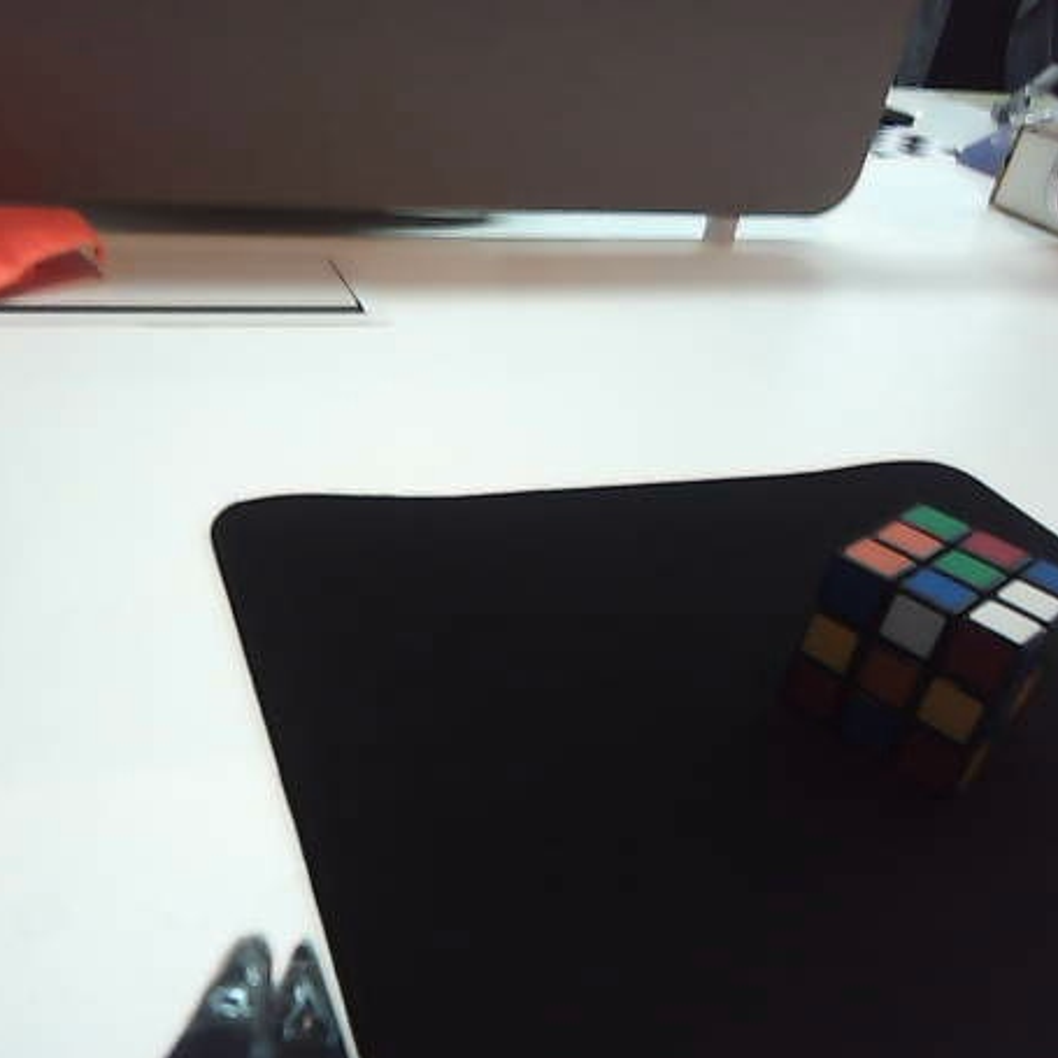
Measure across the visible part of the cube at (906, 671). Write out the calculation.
True size ~ 8.0 cm
Edges: (858, 747), (992, 535)
Size in the image = sqrt((992 - 858)**2 + (747 - 535)**2) = 251 px
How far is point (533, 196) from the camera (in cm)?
74.1
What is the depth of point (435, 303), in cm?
64.2
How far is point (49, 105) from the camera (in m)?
0.626
